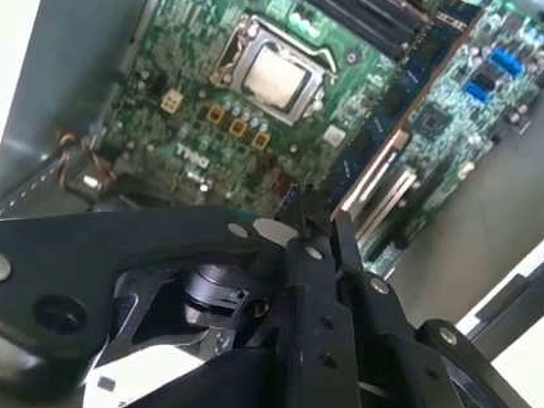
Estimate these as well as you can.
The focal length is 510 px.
farther from camera (the spot at pixel column 259, row 189 vs the spot at pixel column 53, row 171): the spot at pixel column 259, row 189
straight-line distance the spot at pixel column 53, row 171 to the spot at pixel column 295, row 27: 7.2 inches
depth at the spot at pixel column 295, row 27: 13.4 inches
sensor-to-spot at pixel column 262, row 45 distance: 13.5 inches
camera depth of the spot at pixel column 513, row 399: 3.8 inches
measured depth of the spot at pixel column 368, row 26: 13.0 inches
